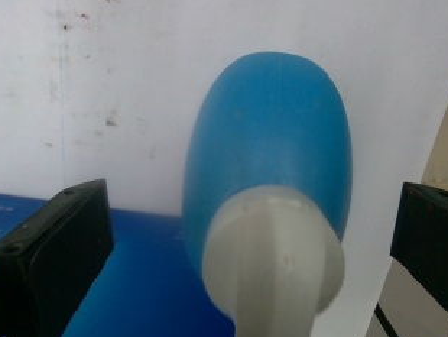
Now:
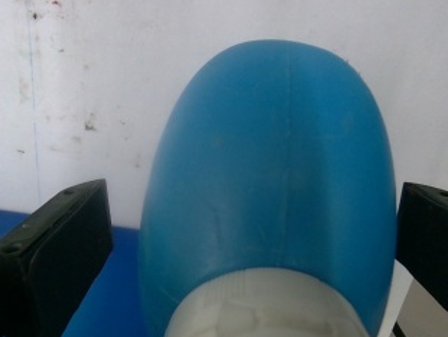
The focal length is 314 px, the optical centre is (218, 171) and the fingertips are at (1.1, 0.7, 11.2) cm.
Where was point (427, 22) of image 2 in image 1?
[398, 32]
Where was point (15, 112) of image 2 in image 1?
[45, 110]
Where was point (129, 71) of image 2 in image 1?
[146, 74]
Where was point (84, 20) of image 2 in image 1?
[108, 31]
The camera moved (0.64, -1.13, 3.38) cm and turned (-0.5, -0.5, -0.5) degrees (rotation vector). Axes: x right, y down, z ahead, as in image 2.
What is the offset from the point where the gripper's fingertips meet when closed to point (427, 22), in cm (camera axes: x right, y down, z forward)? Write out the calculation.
In image 1: (398, 32)
Lens distortion: small
With the camera's turn undone = (398, 32) rotated by (0.5, 0.5, 0.5) degrees = (404, 30)
Disparity in x = 404 - 427 = -23 px
Pixels from centre = 404 - 218 = 186 px
Depth = (focal length * move right - pixels from centre * move ahead) / disparity = (314 * 0.64 - 186 * 3.38) / (-23) = (200.96 - 628.68) / (-23) = -427.72 / (-23) = 18.6 cm
Right of the camera ~ 12.5 cm
Down from the camera ~ -9.0 cm
From the fingertips = (right, down, depth) - fingertips = (12.5, -9.0, 18.6) - (1.1, 0.7, 11.2) = (11.4, -9.7, 7.4) cm
Between the fingers? no
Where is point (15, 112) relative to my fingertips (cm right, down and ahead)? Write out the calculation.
In image 1: (45, 110)
Lens distortion: small
With the camera's turn undone = (45, 110) rotated by (0.5, 0.5, 0.5) degrees = (49, 106)
Disparity in x = 49 - 15 = 34 px
Pixels from centre = 49 - 218 = -169 px
Depth = (focal length * move right - pixels from centre * move ahead) / disparity = (314 * 0.64 - (-169) * 3.38) / 34 = (200.96 - (-571.22)) / 34 = 772.18 / 34 = 22.7 cm
Right of the camera ~ -14.9 cm
Down from the camera ~ -4.4 cm
From the fingertips = (right, down, depth) - fingertips = (-14.9, -4.4, 22.7) - (1.1, 0.7, 11.2) = (-16.0, -5.1, 11.5) cm
Between the fingers? no
